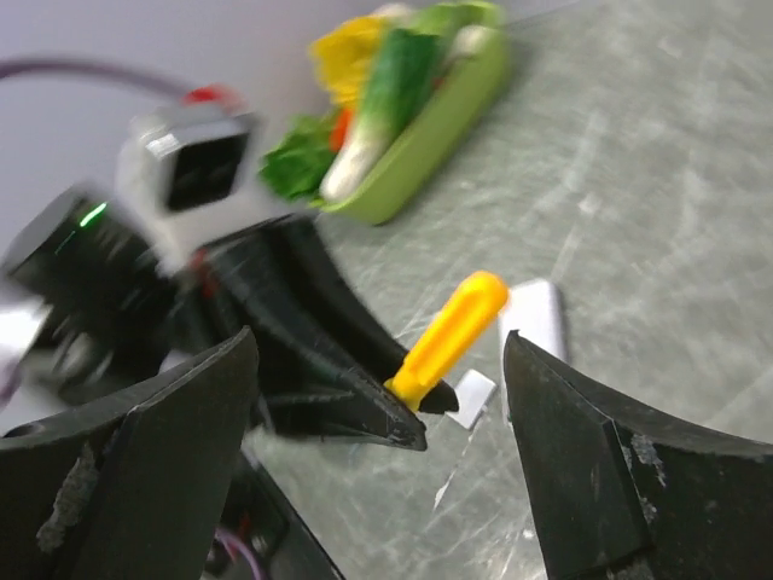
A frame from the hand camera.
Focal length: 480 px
Give me the width of the yellow screwdriver handle, please. (in millimeters) 16 millimeters
How far away from the viewer does the yellow screwdriver handle sit (millimeters)? 167 millimeters
